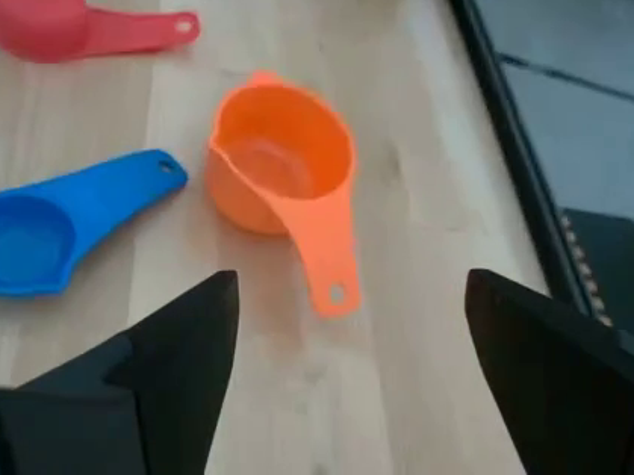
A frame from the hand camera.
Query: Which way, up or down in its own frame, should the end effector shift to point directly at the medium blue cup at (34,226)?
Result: down
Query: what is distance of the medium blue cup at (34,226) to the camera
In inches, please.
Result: 9.6 inches
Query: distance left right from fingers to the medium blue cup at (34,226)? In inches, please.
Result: 5.7 inches to the left
